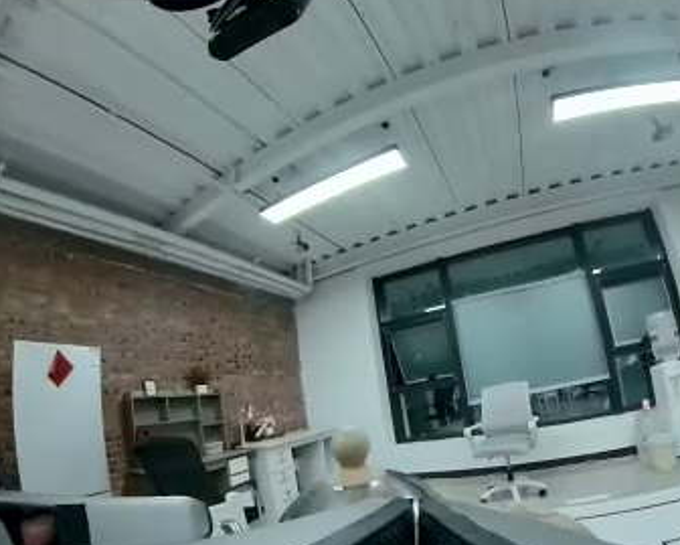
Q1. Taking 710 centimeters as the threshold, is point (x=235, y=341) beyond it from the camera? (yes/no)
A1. no

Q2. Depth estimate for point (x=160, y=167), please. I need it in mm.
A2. roughly 2371 millimeters

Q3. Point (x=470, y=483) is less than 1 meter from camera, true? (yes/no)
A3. no

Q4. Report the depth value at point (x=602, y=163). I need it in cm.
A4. roughly 237.6 centimeters

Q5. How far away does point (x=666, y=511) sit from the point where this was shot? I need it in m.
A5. roughly 0.182 meters

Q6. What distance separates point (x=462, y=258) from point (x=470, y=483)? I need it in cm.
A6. roughly 254.7 centimeters

